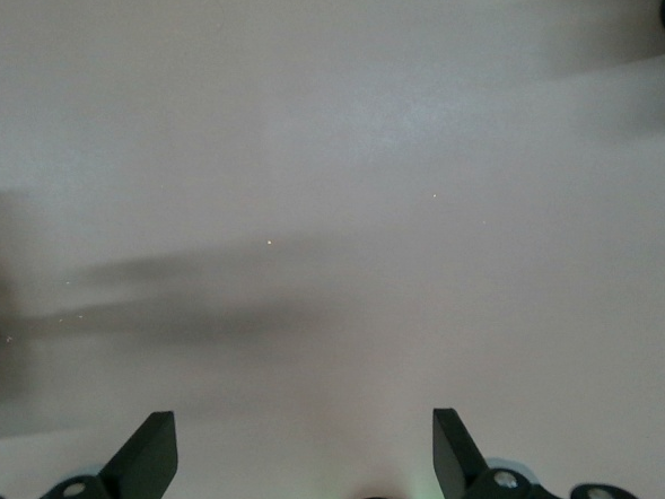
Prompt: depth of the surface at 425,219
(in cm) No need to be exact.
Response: 63 centimetres.

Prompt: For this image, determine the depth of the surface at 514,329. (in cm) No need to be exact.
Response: 65 centimetres.

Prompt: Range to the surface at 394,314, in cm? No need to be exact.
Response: 65 centimetres.

